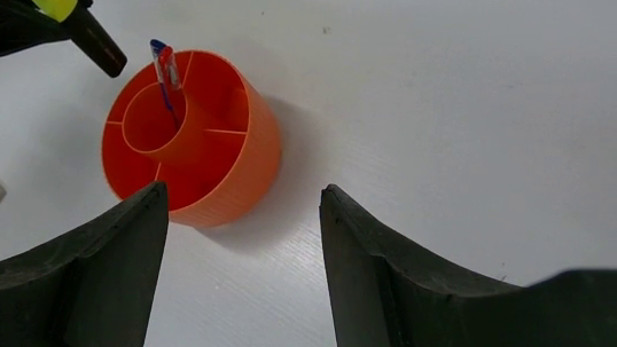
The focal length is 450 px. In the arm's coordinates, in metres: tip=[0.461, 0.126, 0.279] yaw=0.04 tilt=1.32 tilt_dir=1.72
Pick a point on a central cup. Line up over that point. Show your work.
Central cup: at (158, 125)
Spot straight below the gripper: (373, 280)
Error right in the picture ≈ -0.154 m
Error up in the picture ≈ 0.123 m
Picture right, in the arm's axes = (cos(yaw), sin(yaw)) = (cos(0.04), sin(0.04)) = (0.999, 0.040)
Picture up, in the arm's axes = (-sin(yaw), cos(yaw)) = (-0.040, 0.999)
Move = error right · picture right + error up · picture up = -0.154 · (0.999, 0.040) + 0.123 · (-0.040, 0.999) = (-0.159, 0.117) m
New position = tip + move = (0.461, 0.126) + (-0.159, 0.117) = (0.302, 0.243) m
Length of the move = √((-0.159)² + 0.117²) = 0.197 m
Lined up already (within 0.02 m)? 0.197 ≥ 0.02, so no
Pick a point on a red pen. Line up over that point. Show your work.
Red pen: at (168, 71)
Spot straight below the gripper: (373, 280)
Error right in the picture ≈ -0.113 m
Error up in the picture ≈ 0.137 m
Picture right, in the arm's axes = (cos(yaw), sin(yaw)) = (cos(0.04), sin(0.04)) = (0.999, 0.040)
Picture up, in the arm's axes = (-sin(yaw), cos(yaw)) = (-0.040, 0.999)
Move = error right · picture right + error up · picture up = -0.113 · (0.999, 0.040) + 0.137 · (-0.040, 0.999) = (-0.118, 0.132) m
New position = tip + move = (0.461, 0.126) + (-0.118, 0.132) = (0.343, 0.258) m
Length of the move = √((-0.118)² + 0.132²) = 0.177 m
Lined up already (within 0.02 m)? 0.177 ≥ 0.02, so no
